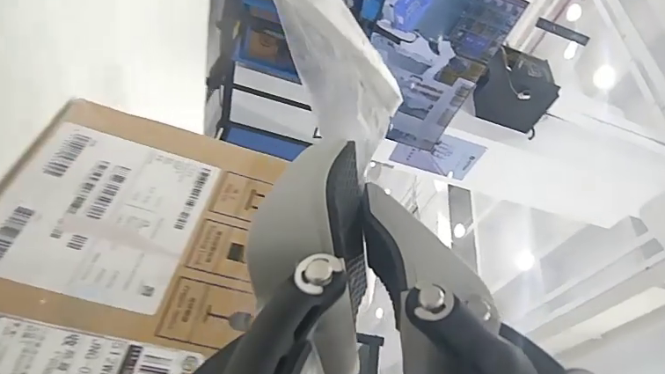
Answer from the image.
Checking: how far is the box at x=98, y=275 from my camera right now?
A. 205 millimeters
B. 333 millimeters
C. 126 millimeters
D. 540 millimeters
A
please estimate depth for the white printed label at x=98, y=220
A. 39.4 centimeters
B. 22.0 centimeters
B
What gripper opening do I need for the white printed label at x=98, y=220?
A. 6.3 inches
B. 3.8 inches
B
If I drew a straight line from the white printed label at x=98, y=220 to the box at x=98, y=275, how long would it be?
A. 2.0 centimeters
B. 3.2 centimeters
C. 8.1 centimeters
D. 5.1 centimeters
B
